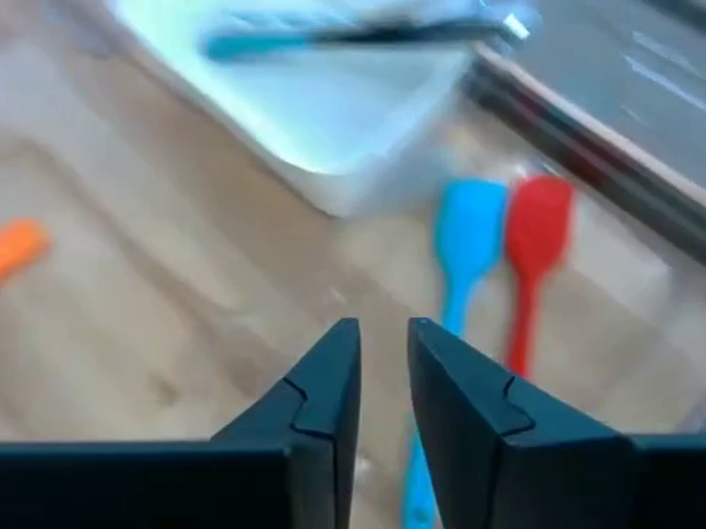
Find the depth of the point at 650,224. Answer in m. 0.294 m or so.
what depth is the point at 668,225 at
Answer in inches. About 11.3 in.
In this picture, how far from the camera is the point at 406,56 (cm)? I'd say 33.6 cm.
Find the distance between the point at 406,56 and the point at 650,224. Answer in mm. About 194 mm.
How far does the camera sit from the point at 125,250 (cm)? 32.1 cm, roughly.
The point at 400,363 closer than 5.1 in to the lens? No.
